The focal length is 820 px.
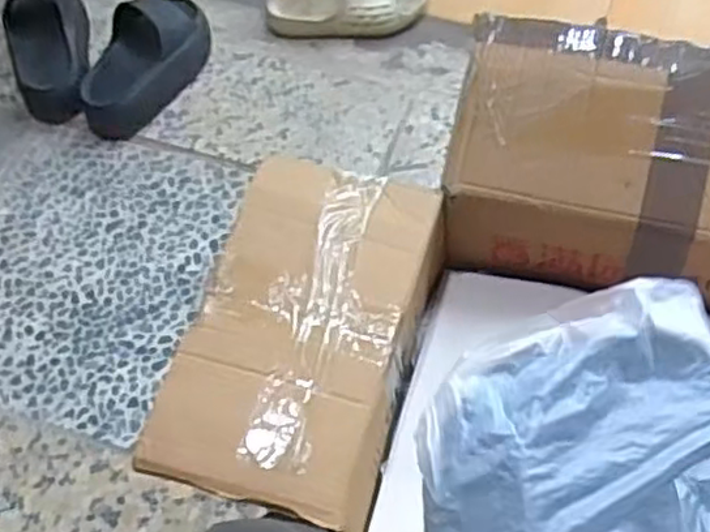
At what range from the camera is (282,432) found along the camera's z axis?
589 millimetres

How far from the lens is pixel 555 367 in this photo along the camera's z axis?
0.355 m

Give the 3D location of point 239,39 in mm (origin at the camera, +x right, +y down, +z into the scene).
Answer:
(-161, -324, 1286)

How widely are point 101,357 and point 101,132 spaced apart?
34.4 cm

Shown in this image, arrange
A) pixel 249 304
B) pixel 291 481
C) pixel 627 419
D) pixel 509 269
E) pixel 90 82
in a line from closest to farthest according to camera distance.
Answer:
pixel 627 419, pixel 291 481, pixel 249 304, pixel 509 269, pixel 90 82

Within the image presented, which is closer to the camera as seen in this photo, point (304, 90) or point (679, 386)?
point (679, 386)

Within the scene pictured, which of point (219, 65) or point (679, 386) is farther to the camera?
point (219, 65)

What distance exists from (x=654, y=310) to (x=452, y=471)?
12.2cm

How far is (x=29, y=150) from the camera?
4.034 feet

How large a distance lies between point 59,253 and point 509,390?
2.977ft

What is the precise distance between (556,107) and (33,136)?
0.830 m

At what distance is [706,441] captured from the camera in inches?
13.28

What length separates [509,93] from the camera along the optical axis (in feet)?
2.258

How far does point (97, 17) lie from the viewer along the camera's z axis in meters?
1.337

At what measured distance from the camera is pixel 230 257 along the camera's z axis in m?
0.658

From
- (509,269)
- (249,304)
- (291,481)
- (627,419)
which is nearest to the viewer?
(627,419)

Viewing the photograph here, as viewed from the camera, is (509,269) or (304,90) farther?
(304,90)

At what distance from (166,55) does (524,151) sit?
66.0 centimetres

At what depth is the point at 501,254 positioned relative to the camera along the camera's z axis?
2.493 ft

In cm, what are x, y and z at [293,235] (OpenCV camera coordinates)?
(-4.6, -2.2, 66.8)

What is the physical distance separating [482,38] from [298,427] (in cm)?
35.9

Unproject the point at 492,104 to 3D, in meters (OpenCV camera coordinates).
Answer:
(0.117, -0.131, 0.693)

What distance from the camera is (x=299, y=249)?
26.07 inches
